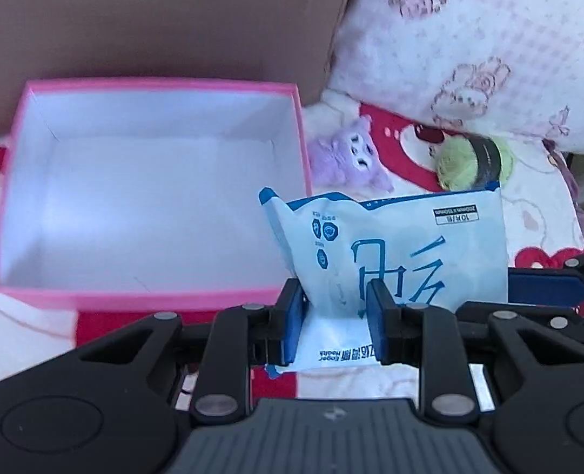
What distance separates pixel [26, 437] from the camera?
[1] 1.0 inches [2] 1.9 inches
Answer: 2
Along the viewing direction, how far away is pixel [574, 196]?
[1] 22.8 inches [2] 38.4 inches
Answer: 1
Pixel [172, 174] and pixel [247, 349]: which of them is farther from the lens?
[1] pixel [247, 349] [2] pixel [172, 174]
Answer: 2
Seen from the camera, which is farther off, pixel [257, 11] or pixel [513, 335]?
[1] pixel [513, 335] [2] pixel [257, 11]
Answer: 2
Check whether the distance from the camera to pixel [98, 299] is below 30 inches.
[1] Yes [2] No
Answer: 1
